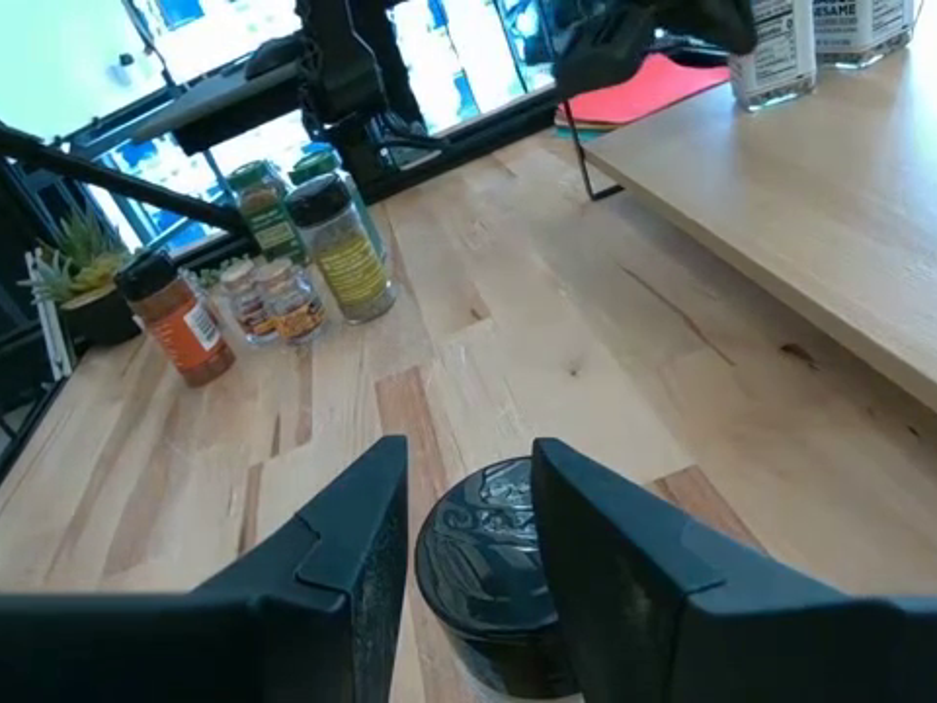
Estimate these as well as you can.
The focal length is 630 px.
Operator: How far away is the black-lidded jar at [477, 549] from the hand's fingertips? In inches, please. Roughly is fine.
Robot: 1 inch away.
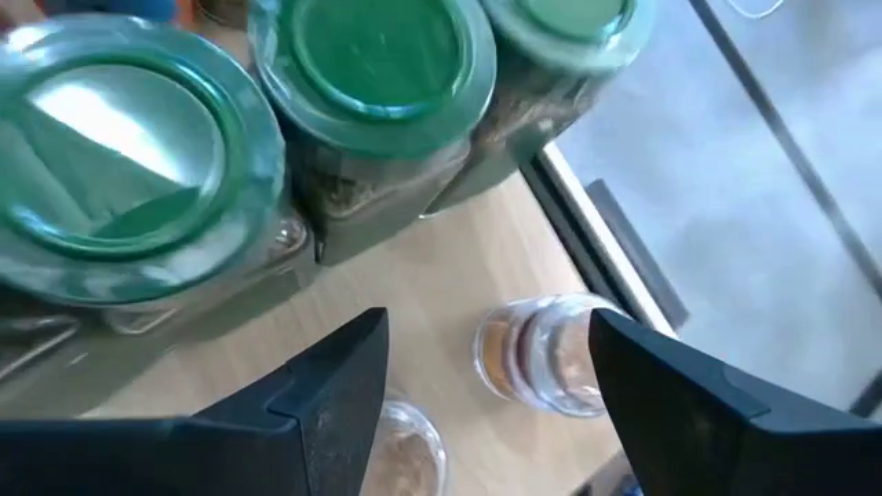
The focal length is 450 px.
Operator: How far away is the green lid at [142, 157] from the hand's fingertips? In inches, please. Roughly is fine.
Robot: 3 inches away.
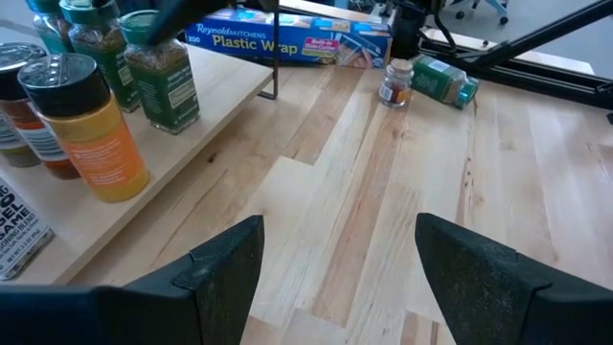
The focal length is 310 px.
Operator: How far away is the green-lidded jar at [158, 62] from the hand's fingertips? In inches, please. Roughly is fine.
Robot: 9 inches away.
